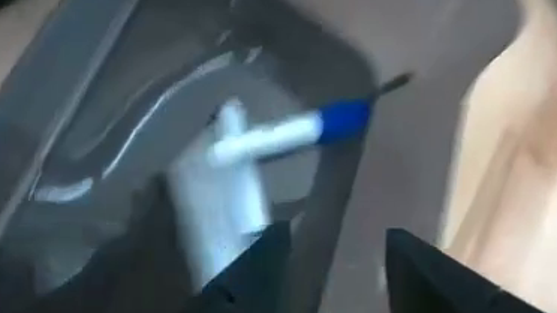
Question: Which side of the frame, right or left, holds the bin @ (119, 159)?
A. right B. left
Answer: B.

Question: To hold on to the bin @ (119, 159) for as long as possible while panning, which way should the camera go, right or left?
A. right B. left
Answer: B.

